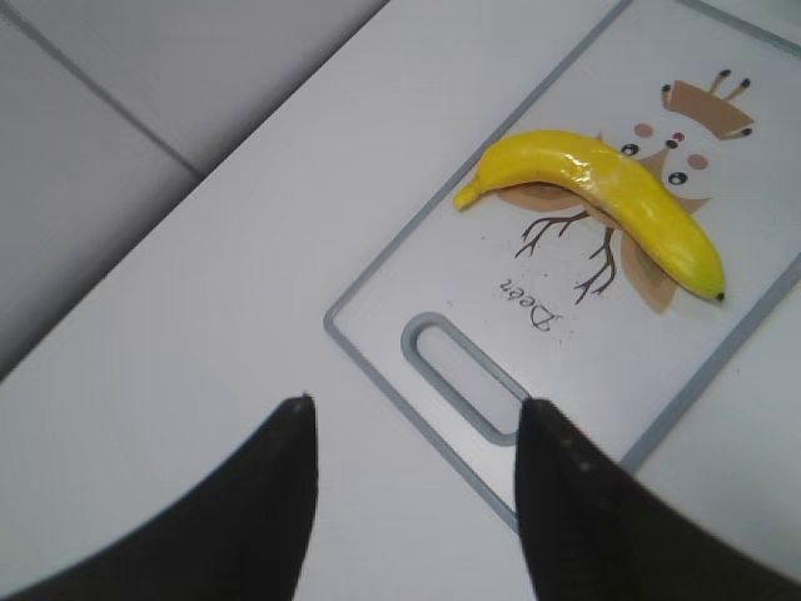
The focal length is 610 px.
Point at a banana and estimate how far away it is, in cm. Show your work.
Position in the image: (580, 163)
Edge pixels: (482, 157), (709, 239)
Span in pixels = √((709 − 482)² + (239 − 157)²) = 241 px
Real span ≈ 15.9 cm
Distance = focal length × real span / span in pixels = 610 × 15.9 / 241 = 40.2 cm
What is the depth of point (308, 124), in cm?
54.7
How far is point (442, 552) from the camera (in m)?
0.393
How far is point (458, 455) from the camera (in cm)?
40.5
